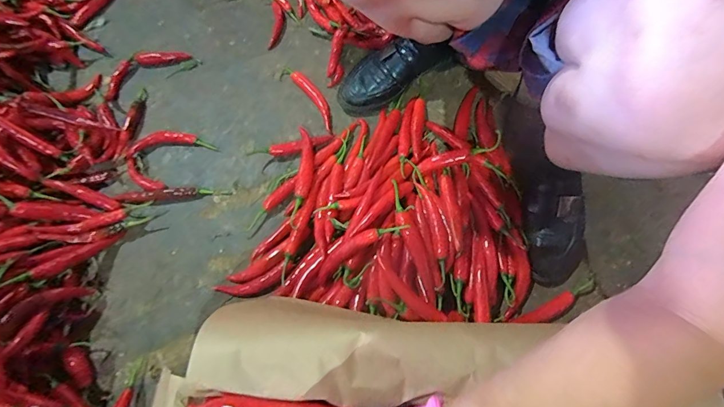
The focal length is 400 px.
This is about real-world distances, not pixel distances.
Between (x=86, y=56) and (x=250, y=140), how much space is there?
37.3cm

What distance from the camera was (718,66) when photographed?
0.579 ft

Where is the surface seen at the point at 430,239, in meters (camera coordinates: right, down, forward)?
(0.095, 0.049, 0.547)

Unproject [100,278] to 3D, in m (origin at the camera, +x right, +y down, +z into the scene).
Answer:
(-0.392, 0.112, 0.614)

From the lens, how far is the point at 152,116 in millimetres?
683

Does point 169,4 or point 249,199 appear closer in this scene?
point 249,199

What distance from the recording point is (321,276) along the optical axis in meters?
0.554

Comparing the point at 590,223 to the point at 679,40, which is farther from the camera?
the point at 590,223

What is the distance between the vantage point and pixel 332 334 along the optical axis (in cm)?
35.0

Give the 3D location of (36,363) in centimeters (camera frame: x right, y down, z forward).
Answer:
(-43.7, 21.5, 55.3)

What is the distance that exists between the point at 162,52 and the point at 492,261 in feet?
2.174

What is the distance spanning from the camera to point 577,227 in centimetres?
55.3

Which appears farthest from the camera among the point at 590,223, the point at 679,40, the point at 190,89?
the point at 190,89

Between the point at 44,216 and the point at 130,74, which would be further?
the point at 130,74

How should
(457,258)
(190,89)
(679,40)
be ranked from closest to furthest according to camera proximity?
(679,40), (457,258), (190,89)

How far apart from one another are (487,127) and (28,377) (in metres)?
0.733

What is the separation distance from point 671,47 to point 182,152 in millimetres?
644

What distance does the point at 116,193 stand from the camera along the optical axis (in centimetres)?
64.9

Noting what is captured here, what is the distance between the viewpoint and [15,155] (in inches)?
24.56

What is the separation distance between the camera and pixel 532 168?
1.864 ft

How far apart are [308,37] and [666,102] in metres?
0.637

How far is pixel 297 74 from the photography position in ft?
2.243

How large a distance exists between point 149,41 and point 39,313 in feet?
1.577
